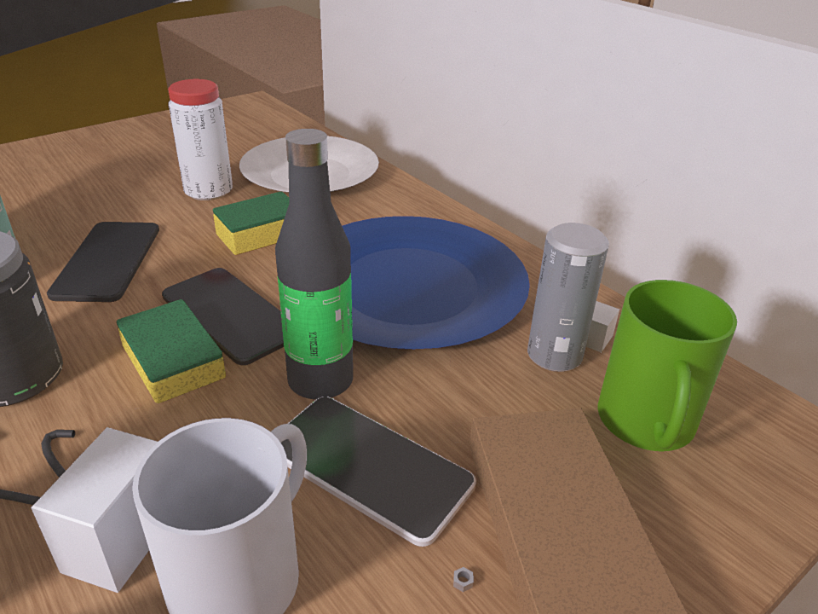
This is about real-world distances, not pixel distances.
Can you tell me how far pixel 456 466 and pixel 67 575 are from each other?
283 mm

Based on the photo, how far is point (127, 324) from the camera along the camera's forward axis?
0.644 m

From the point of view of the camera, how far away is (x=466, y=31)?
1.000 meters

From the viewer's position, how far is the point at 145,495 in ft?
1.353

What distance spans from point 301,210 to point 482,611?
1.011 ft

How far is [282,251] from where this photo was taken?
54.0cm

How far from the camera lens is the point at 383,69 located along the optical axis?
1.185m

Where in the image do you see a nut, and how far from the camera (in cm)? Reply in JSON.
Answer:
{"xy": [463, 574], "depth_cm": 47.5}

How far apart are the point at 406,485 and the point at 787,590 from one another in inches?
10.93

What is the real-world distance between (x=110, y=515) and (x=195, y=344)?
0.698 ft

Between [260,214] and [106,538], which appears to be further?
[260,214]

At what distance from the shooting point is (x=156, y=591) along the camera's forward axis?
18.17 inches

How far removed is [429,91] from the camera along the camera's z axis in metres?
1.112

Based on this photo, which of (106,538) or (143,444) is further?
(143,444)

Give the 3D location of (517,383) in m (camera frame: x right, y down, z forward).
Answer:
(0.100, 0.070, 0.640)

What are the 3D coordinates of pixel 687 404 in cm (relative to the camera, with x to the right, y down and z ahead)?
(20.1, 7.0, 50.3)

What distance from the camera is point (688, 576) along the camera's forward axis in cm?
48.2

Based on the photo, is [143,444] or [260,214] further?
[260,214]
